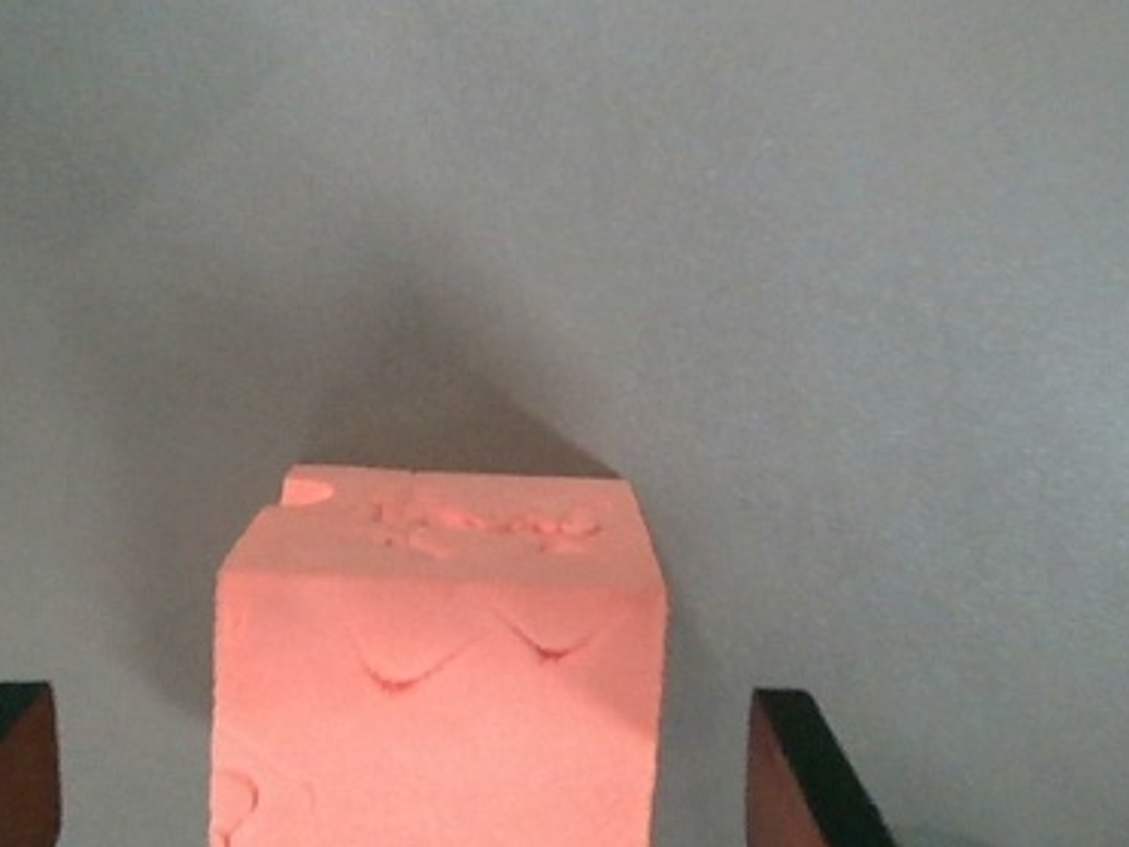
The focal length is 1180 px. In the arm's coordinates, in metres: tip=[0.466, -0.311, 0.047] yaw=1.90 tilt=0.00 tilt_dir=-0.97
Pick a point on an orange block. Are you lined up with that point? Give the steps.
Orange block: pixel (435, 745)
Going straight down, the gripper lands at: (403, 764)
Gap right in the picture ≈ 0.005 m
Gap up in the picture ≈ 0.005 m
Picture right, in the arm's axes = (cos(yaw), sin(yaw)) = (cos(1.90), sin(1.90)) = (-0.323, 0.946)
Picture up, in the arm's axes = (-sin(yaw), cos(yaw)) = (-0.946, -0.323)
Move = gap right · picture right + gap up · picture up = 0.005 · (-0.323, 0.946) + 0.005 · (-0.946, -0.323) = (-0.006, 0.003) m
Goal = tip + move = (0.466, -0.311) + (-0.006, 0.003) = (0.460, -0.308) m
Length of the move = √((-0.006)² + 0.003²) = 0.007 m
Lined up (within 0.02 m)? 0.007 < 0.02, so yes
